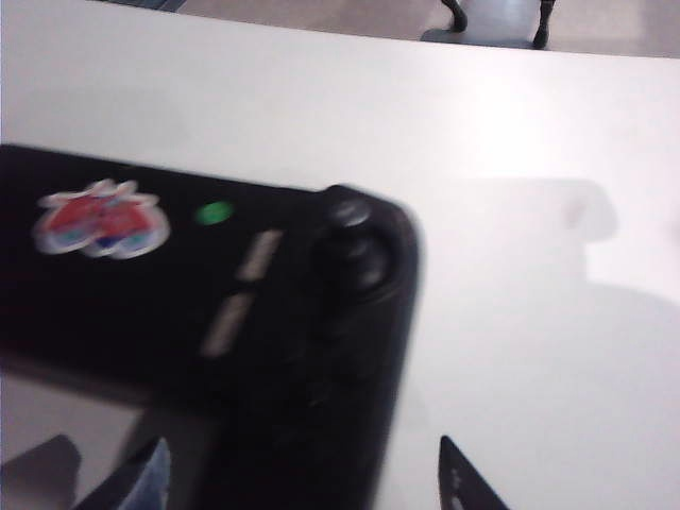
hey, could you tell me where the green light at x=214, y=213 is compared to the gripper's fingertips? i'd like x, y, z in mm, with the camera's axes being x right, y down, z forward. -37, -51, 73
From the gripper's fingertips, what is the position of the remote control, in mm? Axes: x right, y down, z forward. -21, -22, 49
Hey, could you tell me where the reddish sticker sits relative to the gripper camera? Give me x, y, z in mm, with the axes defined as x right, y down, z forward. -85, -11, 168
